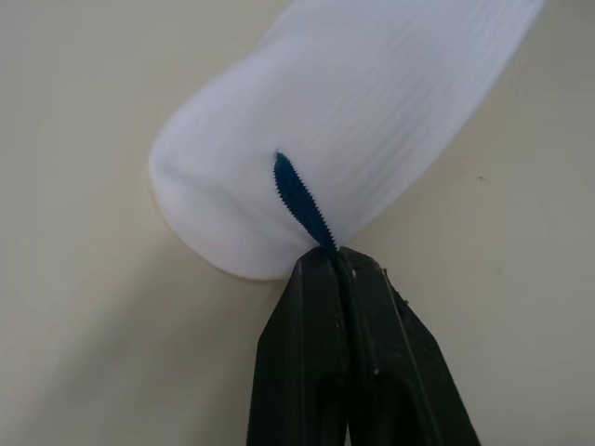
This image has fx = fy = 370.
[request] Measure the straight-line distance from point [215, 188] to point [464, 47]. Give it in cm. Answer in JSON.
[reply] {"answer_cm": 8.2}
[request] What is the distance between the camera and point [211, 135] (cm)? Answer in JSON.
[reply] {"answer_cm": 10.5}
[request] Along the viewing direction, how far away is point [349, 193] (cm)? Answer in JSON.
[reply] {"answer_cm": 9.8}
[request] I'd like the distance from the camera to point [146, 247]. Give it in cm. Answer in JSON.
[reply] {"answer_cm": 10.4}
